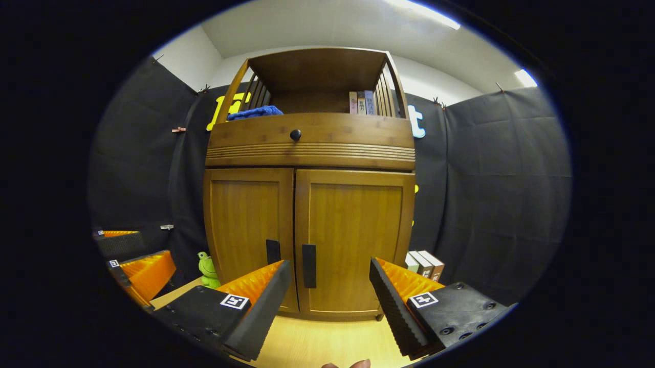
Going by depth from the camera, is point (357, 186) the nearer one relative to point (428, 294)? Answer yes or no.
No
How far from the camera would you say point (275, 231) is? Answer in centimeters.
35.4 centimeters
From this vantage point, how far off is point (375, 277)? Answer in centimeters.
11.8 centimeters
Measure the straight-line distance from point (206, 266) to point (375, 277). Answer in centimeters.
62.3 centimeters
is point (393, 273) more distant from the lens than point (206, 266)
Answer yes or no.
No
